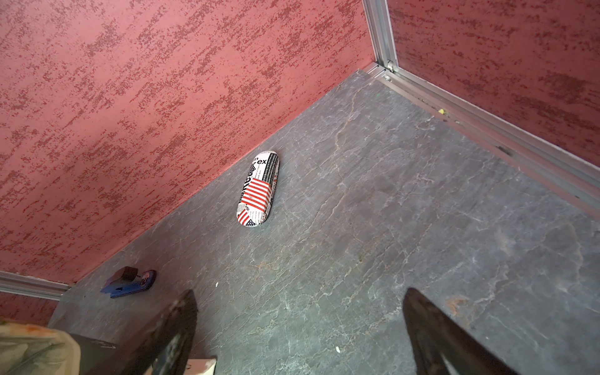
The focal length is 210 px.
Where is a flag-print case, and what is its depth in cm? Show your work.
Position in the image: (257, 187)
Edge pixels: (249, 227), (268, 150)
Span in pixels = √((268 − 249)² + (227 − 150)²) = 79 px
Real span ≈ 15.6 cm
Distance from the camera = focal length × real span / span in pixels = 210 × 15.6 / 79 = 41.5 cm
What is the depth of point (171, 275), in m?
0.452
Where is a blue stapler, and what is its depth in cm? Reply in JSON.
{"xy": [128, 283], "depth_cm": 45.1}
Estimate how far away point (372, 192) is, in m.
0.314
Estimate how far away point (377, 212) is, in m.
0.293
